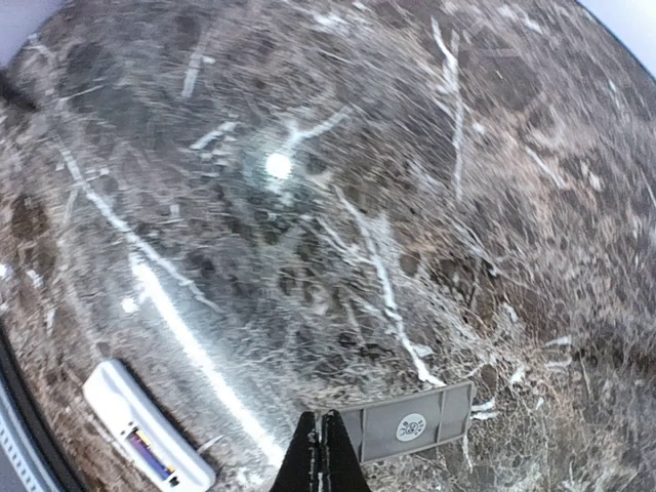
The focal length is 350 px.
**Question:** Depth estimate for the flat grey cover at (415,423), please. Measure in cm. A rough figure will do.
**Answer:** 10

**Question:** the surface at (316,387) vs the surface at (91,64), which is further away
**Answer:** surface at (91,64)

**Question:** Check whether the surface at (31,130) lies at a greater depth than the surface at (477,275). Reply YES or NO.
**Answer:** YES

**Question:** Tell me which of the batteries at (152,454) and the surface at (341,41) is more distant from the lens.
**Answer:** surface at (341,41)

